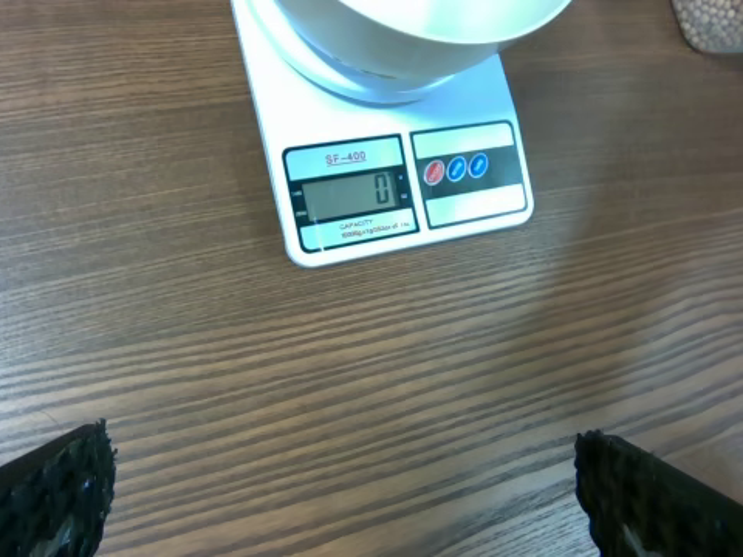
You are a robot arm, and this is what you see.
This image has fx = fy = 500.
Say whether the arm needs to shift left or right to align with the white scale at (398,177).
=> right
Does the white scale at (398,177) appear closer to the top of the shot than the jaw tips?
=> yes
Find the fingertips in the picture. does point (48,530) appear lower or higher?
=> lower
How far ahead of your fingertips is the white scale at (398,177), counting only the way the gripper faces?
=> roughly 20.1 cm
